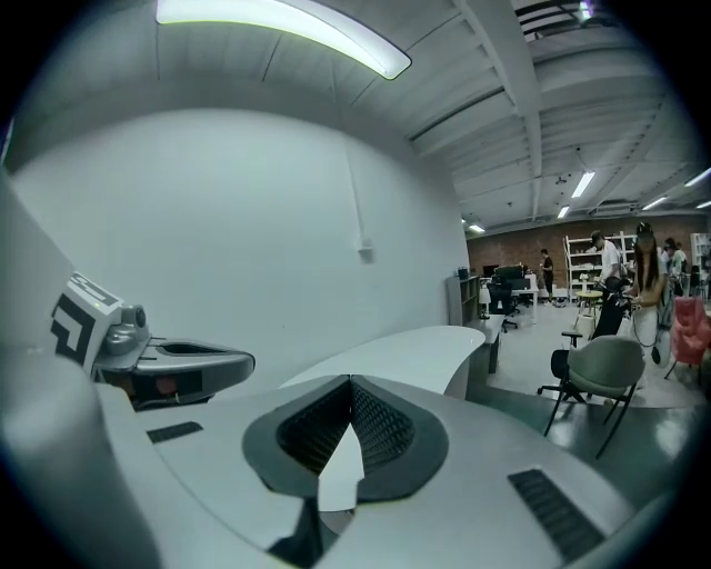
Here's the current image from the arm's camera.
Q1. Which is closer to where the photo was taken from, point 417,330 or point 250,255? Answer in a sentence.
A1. Point 250,255 is closest.

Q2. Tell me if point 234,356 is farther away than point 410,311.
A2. Nope

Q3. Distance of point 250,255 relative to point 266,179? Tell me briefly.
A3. Roughly 37.3 cm.

